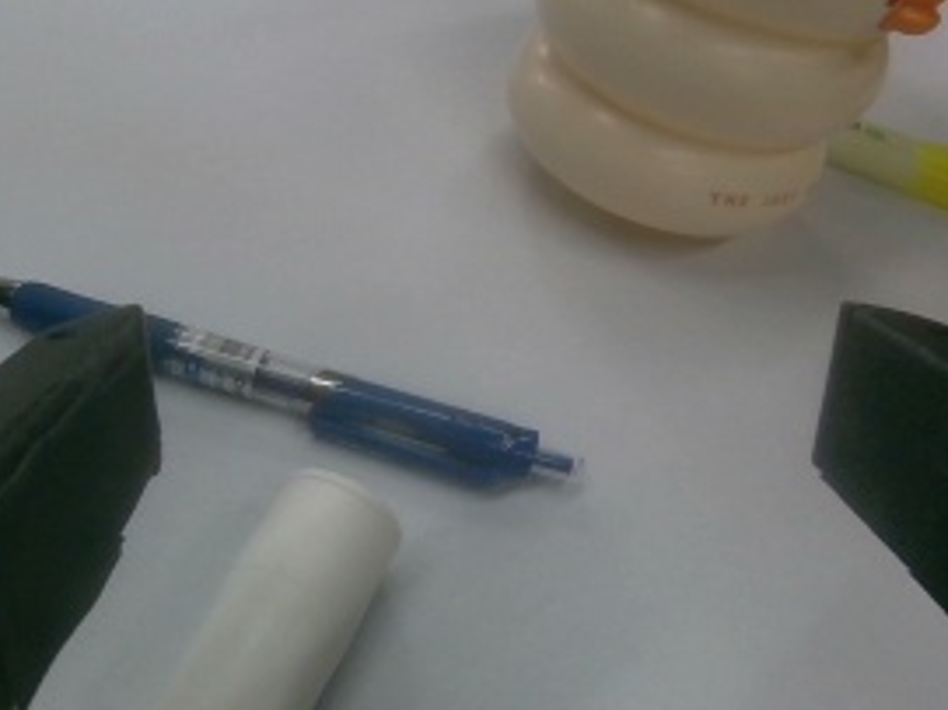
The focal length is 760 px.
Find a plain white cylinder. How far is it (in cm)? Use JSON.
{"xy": [295, 596], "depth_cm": 12.3}
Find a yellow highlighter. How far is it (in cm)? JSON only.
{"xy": [935, 176], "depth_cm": 28.0}
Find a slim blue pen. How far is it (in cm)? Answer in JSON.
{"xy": [274, 382], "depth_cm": 17.1}
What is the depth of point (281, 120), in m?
0.263
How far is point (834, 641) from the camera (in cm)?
15.4
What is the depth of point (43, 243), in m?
0.204
